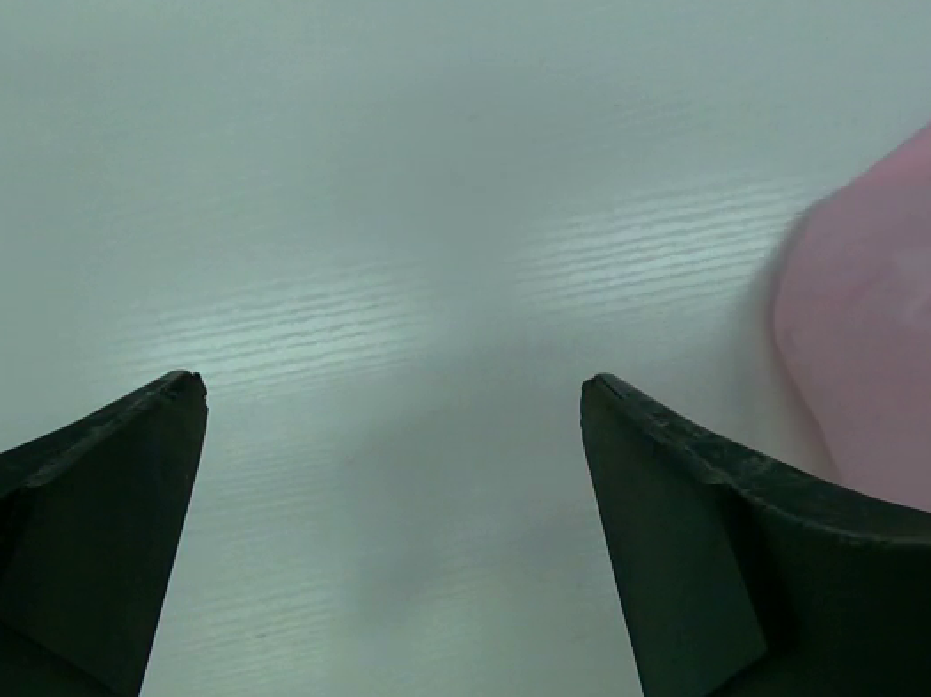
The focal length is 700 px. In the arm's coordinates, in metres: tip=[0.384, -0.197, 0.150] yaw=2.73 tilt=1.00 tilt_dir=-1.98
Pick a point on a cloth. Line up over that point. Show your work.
Cloth: pixel (878, 300)
Where the gripper would land: (408, 386)
Error right in the picture ≈ 0.186 m
Error up in the picture ≈ 0.031 m
Picture right, in the arm's axes = (cos(yaw), sin(yaw)) = (cos(2.73), sin(2.73)) = (-0.916, 0.400)
Picture up, in the arm's axes = (-sin(yaw), cos(yaw)) = (-0.400, -0.916)
Move = error right × picture right + error up × picture up = 0.186 × (-0.916, 0.400) + 0.031 × (-0.400, -0.916) = (-0.183, 0.046) m
Goal = tip + move = (0.384, -0.197) + (-0.183, 0.046) = (0.201, -0.151) m
Length of the move = √((-0.183)² + 0.046²) = 0.189 m
Lined up to begin with (within 0.02 m)? 0.189 ≥ 0.02, so no
